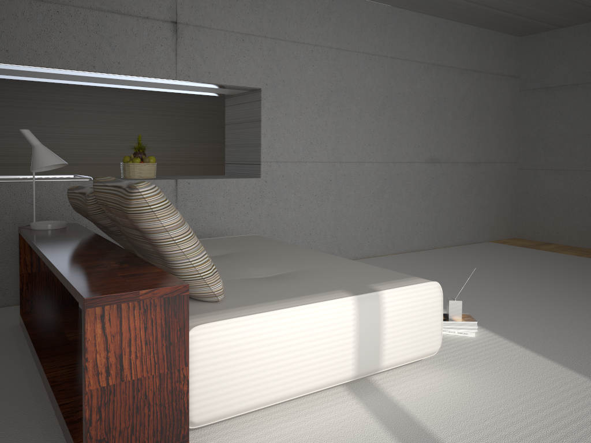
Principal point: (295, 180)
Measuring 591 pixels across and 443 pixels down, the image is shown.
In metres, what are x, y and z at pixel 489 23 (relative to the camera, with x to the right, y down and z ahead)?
(2.73, -2.21, 7.19)

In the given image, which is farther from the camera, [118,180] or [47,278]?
[47,278]

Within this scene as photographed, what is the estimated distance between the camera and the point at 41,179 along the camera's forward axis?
4376 millimetres

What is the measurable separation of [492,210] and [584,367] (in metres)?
4.90

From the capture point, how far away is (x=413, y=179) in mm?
6732

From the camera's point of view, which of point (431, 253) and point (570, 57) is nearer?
point (431, 253)

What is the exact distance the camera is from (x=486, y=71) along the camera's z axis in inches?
295

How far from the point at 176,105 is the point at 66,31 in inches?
189

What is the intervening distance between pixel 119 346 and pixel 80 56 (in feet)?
10.6

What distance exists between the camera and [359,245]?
20.5 feet

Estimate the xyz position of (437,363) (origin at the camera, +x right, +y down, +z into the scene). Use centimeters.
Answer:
(85, 110, 306)

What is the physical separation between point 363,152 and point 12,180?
12.4ft

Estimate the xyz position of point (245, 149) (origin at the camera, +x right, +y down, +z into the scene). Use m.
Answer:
(-0.56, -0.35, 5.72)

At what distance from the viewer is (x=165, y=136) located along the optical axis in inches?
356

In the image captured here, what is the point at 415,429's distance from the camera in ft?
7.60

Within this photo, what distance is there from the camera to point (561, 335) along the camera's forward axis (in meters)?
3.58

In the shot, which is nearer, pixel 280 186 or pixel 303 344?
pixel 303 344

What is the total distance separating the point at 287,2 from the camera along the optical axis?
5531mm

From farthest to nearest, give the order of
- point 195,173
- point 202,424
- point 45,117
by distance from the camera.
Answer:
point 195,173, point 45,117, point 202,424

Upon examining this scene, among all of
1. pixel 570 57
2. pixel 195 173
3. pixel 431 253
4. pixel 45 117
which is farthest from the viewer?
pixel 195 173

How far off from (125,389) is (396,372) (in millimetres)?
1608

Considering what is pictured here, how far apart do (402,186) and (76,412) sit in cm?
504

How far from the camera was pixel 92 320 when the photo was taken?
185 cm
